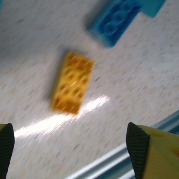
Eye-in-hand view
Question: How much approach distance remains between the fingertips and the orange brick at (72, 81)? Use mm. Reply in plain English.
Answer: The approach depth from the fingertips to the orange brick at (72, 81) is about 93 millimetres.

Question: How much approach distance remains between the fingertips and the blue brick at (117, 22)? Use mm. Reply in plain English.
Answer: The approach depth from the fingertips to the blue brick at (117, 22) is about 132 millimetres.

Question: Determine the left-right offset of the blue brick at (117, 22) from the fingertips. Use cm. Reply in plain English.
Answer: The sideways correction needed to align the end effector with the blue brick at (117, 22) is 5.0 centimetres right.

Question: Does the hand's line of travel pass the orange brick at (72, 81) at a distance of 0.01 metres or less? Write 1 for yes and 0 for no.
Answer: 0

